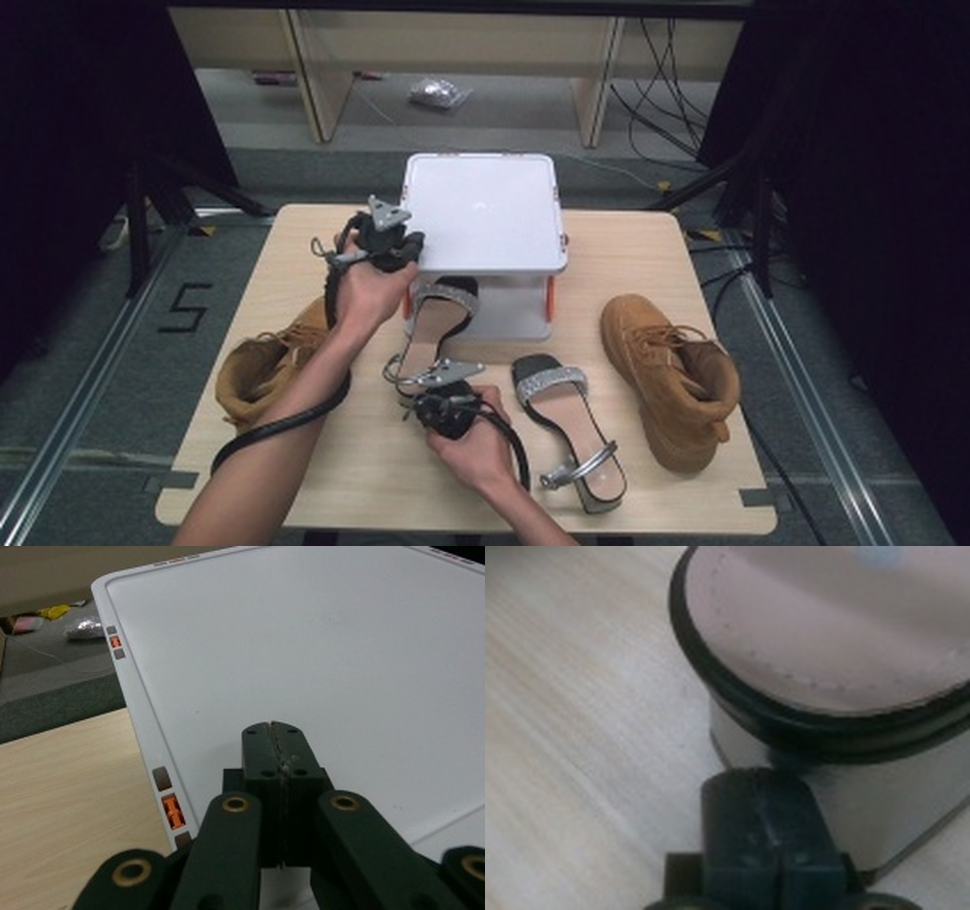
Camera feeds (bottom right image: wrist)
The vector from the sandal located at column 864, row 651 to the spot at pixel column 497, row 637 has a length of 113 mm.
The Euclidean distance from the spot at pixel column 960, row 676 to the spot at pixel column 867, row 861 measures 34 mm.
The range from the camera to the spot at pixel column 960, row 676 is 84 mm.
